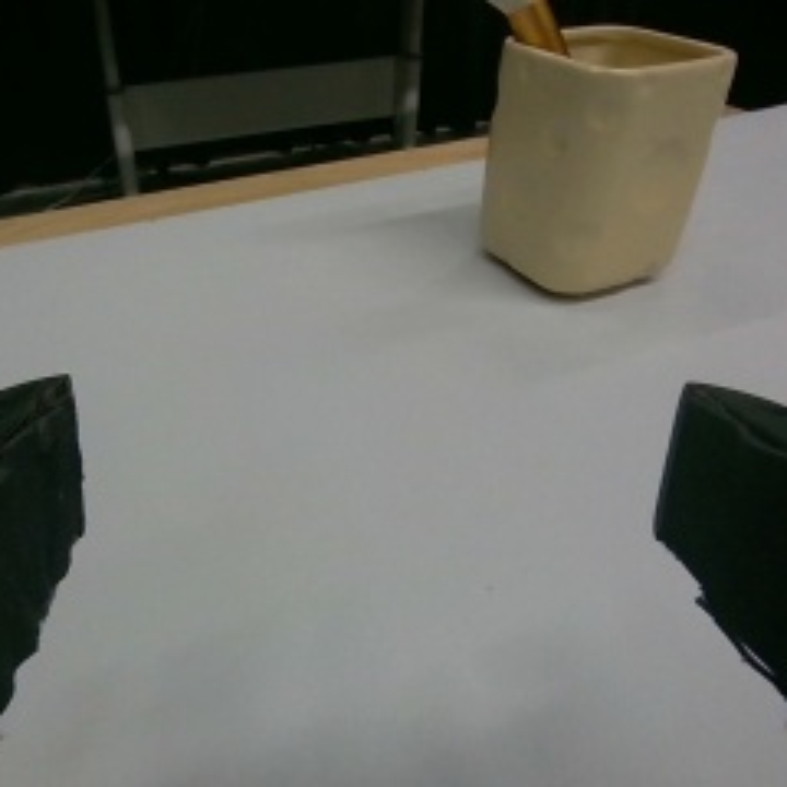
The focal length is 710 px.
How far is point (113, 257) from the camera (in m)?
0.409
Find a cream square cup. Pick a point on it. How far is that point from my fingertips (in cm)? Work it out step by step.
Where the fingertips would meet: at (365, 440), depth ≈ 11.4 cm
Cream square cup: at (605, 152), depth ≈ 31.3 cm
Forward = object depth − fingertip depth = 31.3 − 11.4 = 19.9 cm
Right of the fingertips ≈ 12.3 cm
Down from the fingertips ≈ -11.4 cm
Distance = √(forward² + right² + down²) = √(19.9² + 12.3² + (-11.4)²) = 26.0 cm
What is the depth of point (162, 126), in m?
1.700
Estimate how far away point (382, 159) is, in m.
0.594
